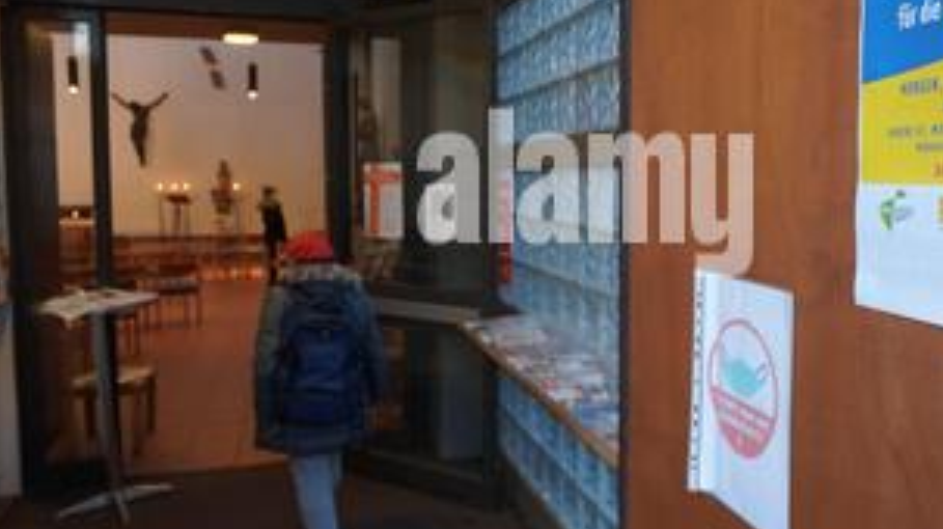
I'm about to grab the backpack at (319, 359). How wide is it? approx. 1.0 feet
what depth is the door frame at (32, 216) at approx. 15.5 feet
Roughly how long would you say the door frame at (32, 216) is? approx. 7.5 feet
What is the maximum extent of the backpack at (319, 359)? approx. 1.8 feet
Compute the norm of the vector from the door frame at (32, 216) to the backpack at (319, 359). approx. 6.5 feet
